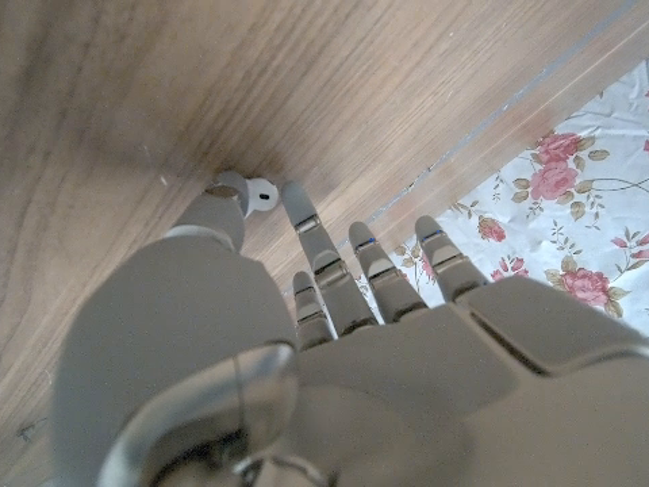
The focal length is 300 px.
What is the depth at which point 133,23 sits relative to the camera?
3.12 inches

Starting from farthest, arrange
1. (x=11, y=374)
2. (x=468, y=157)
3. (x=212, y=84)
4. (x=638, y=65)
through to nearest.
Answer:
(x=638, y=65) > (x=468, y=157) > (x=11, y=374) > (x=212, y=84)

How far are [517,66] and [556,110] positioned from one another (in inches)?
9.23

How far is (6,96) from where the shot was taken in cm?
7.7

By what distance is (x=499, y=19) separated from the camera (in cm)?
16.5

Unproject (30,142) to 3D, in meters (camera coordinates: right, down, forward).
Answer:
(-0.086, -0.027, 0.088)

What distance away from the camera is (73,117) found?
0.292ft

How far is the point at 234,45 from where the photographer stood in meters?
0.098

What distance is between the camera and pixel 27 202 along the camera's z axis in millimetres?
102

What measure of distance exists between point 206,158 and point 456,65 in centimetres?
15.0

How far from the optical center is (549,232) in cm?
47.6

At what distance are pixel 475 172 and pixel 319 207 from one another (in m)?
0.298

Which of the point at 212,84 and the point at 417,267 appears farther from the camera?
the point at 417,267

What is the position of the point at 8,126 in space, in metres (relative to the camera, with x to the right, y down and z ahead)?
(-0.086, -0.029, 0.082)

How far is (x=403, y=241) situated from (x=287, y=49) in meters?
0.500

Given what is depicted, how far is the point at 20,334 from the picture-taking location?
15.9 cm

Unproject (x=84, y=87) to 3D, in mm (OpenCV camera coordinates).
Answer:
(-67, -40, 84)

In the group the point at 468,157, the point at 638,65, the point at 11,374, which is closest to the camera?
the point at 11,374

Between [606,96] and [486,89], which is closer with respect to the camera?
[486,89]

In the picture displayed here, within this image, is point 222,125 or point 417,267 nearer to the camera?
point 222,125

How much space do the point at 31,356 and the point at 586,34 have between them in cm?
45.2

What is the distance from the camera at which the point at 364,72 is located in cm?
14.1
